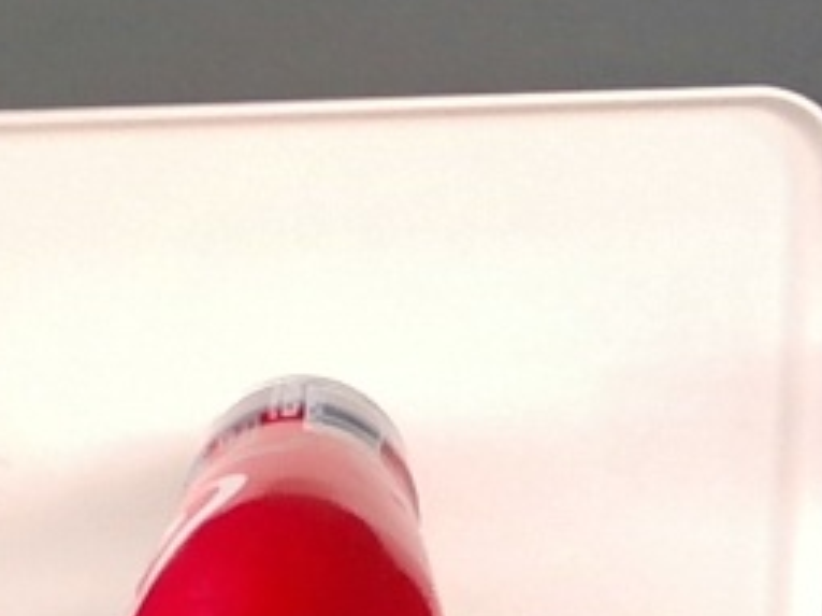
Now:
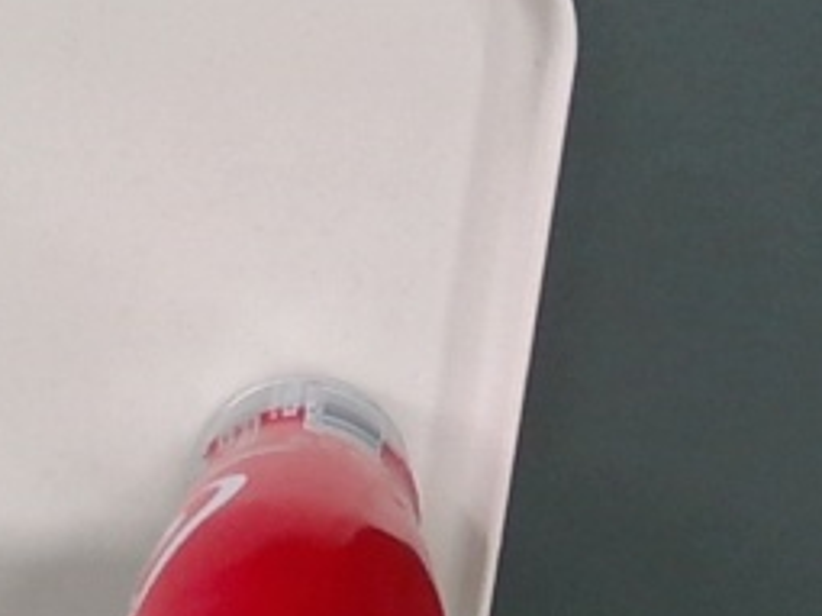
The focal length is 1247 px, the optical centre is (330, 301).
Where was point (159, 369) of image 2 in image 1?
[596, 424]
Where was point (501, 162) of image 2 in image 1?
[802, 262]
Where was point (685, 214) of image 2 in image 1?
out of view
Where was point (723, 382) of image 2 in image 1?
out of view
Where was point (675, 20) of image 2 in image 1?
out of view
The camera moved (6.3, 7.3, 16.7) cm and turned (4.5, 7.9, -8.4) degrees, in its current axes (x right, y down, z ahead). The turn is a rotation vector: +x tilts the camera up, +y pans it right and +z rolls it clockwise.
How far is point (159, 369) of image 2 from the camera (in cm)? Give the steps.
Same point in image 1: (596, 424)
Lens distortion: small
With the camera's turn undone = (596, 424) rotated by (-4.5, -7.9, 8.4) degrees = (395, 545)
Shift in x = 395 - 159 = 236 px
Pixels from centre = 395 - 330 = 65 px
Depth = (focal length · move right - pixels from centre · move ahead) / shift = (1247 · 6.3 - 65 · 16.7) / 236 = (7856.1 - 1085.5) / 236 = 6770.6 / 236 = 28.7 cm
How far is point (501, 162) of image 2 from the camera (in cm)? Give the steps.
Same point in image 1: (802, 262)
Lens distortion: small
With the camera's turn undone = (802, 262) rotated by (-4.5, -7.9, 8.4) degrees = (609, 414)
Shift in y = 414 - 162 = 252 px
Pixels from centre = 414 - 301 = 113 px
Depth = (focal length · move down - pixels from centre · move ahead) / shift = (1247 · 7.3 - 113 · 16.7) / 252 = (9103.1 - 1887.1) / 252 = 7216 / 252 = 28.6 cm
